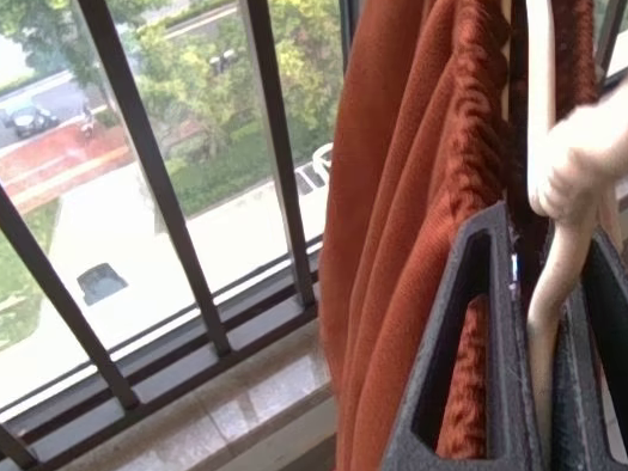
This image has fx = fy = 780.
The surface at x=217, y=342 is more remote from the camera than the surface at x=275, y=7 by 0.197 meters.
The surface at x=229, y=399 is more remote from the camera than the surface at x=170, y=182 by 0.154 meters.
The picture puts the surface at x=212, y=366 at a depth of 0.877 meters.
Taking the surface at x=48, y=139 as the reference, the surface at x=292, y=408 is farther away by 0.235 meters.
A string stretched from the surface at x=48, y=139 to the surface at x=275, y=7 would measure 0.211 meters.
